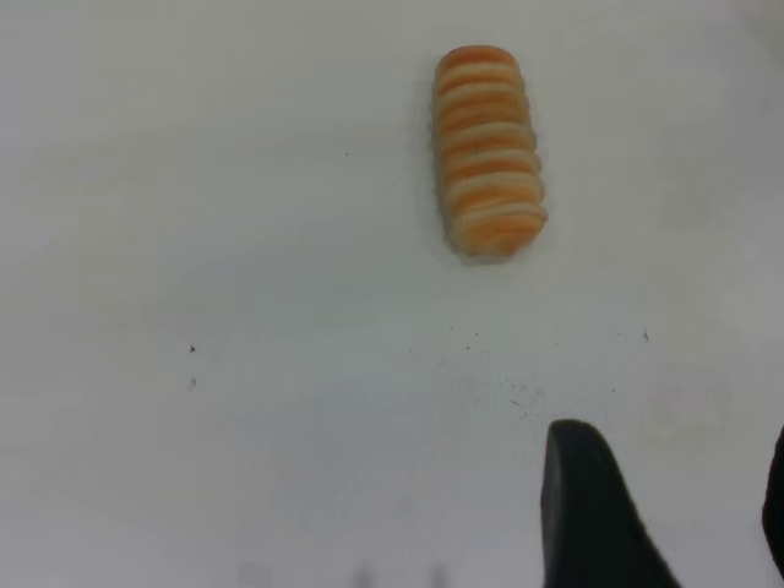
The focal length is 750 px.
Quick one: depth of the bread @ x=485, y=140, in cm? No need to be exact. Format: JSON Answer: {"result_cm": 46}
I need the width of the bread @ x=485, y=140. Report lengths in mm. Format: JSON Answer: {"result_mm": 63}
